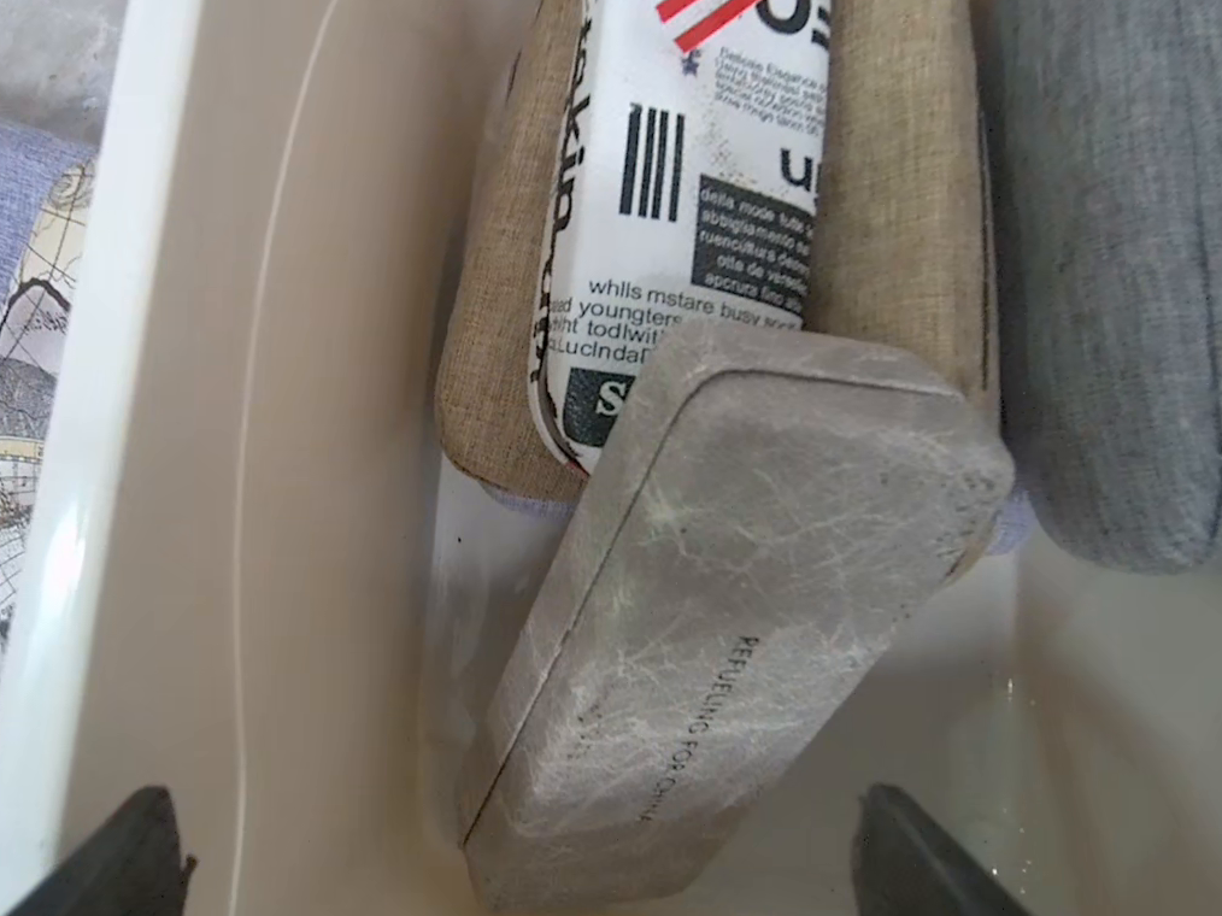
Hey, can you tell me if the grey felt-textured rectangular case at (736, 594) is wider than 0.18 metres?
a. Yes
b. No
b

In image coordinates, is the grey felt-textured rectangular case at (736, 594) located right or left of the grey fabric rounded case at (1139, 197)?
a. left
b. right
a

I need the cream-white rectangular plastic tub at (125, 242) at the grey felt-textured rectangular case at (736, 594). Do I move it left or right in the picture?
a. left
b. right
b

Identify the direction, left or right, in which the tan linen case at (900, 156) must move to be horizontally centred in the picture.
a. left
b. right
a

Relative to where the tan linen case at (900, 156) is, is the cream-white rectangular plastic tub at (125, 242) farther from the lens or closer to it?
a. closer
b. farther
a

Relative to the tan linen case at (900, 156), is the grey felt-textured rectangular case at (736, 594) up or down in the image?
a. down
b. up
a

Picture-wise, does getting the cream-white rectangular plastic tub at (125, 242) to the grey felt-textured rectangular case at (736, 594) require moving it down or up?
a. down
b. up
a

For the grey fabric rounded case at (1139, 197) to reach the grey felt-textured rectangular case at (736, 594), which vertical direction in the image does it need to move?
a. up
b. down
b

